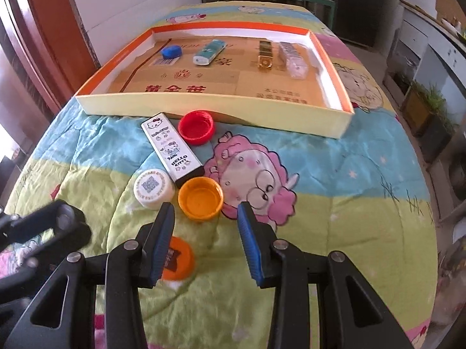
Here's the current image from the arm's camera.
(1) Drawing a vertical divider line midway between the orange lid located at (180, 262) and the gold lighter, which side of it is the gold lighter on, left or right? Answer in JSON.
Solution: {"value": "right"}
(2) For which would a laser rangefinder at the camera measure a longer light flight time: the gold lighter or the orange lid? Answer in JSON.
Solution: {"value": "the gold lighter"}
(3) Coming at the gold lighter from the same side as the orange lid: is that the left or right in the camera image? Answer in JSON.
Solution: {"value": "left"}
